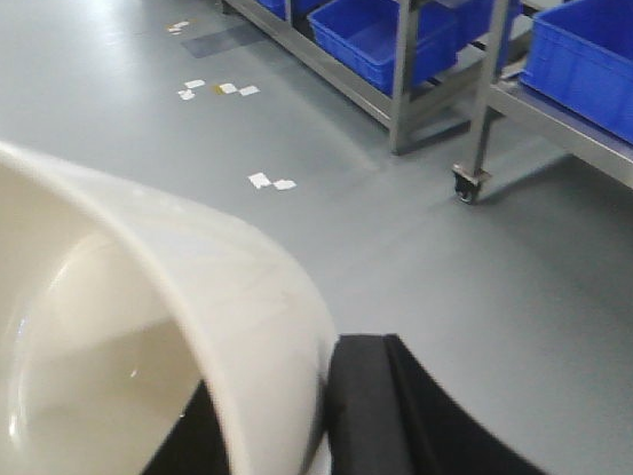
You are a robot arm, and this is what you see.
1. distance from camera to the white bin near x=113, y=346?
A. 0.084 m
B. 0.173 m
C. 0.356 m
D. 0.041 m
B.
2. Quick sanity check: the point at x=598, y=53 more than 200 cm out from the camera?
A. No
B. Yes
A.
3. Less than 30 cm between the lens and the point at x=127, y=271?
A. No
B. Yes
B.
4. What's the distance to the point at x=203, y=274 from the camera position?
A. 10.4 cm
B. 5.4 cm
A.
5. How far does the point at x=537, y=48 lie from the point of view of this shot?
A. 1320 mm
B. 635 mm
A.
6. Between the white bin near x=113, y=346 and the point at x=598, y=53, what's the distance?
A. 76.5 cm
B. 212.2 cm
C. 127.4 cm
C.
